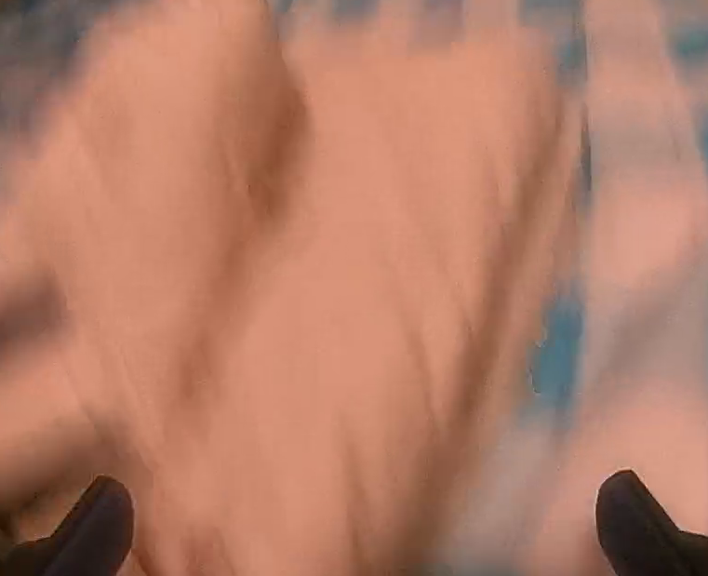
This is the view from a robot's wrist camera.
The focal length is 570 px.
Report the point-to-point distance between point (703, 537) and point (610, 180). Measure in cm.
Estimated: 20 cm.
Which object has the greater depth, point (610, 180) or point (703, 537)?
Looks like point (610, 180).
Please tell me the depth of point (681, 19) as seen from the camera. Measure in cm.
I'd say 31 cm.
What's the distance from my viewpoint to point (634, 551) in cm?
It's roughly 9 cm from the lens.
